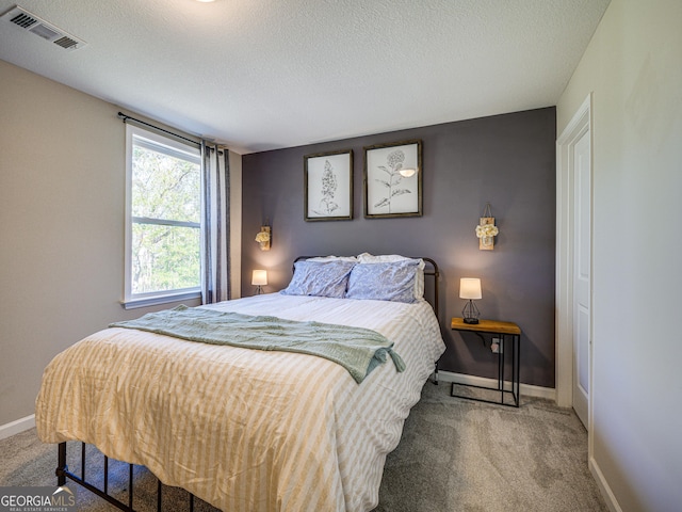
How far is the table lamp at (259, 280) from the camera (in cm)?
378.9
